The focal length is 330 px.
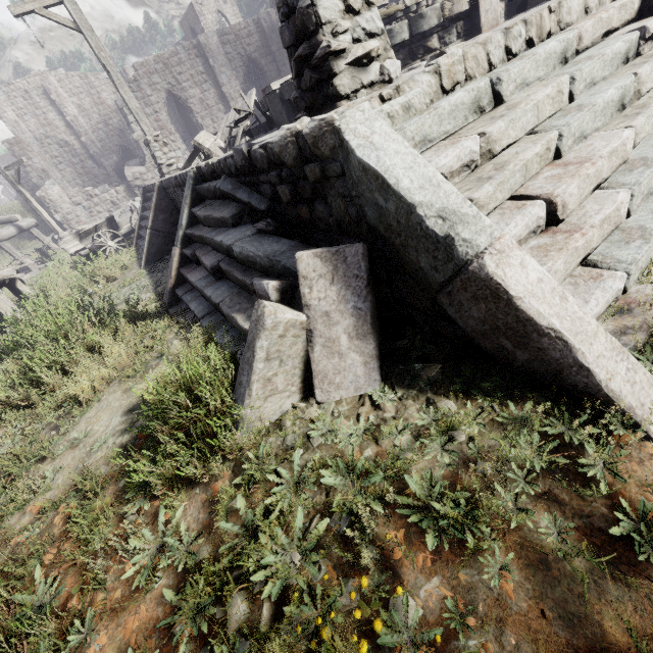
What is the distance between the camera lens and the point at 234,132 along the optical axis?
902 cm

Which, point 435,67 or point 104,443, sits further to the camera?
point 104,443

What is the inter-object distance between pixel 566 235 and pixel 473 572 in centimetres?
200

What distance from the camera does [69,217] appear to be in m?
21.5

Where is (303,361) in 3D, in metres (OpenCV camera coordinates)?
(-0.18, 0.27, 2.50)

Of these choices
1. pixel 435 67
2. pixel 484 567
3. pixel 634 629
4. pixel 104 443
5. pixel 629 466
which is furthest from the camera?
pixel 104 443

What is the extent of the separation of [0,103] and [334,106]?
4678 centimetres

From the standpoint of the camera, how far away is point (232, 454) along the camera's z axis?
231 cm

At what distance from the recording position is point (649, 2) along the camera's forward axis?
3.08 metres

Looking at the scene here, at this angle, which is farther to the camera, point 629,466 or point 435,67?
point 435,67

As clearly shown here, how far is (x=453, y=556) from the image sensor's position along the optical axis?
1451mm

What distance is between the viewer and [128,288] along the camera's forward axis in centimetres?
763

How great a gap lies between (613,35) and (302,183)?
3304 mm

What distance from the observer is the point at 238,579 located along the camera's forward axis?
1.72m

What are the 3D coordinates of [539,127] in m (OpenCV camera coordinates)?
(1.65, -1.55, 2.54)

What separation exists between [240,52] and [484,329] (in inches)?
1204

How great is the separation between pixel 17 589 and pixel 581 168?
476 centimetres

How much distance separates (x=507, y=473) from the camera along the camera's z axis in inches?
63.3

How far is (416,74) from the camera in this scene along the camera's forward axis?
228cm

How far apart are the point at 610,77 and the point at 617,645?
4.00 m

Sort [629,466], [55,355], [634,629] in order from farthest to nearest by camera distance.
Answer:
[55,355] → [629,466] → [634,629]

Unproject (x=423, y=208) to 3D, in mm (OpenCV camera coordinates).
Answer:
(556, -672, 1862)

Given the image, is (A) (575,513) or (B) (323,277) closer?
(A) (575,513)
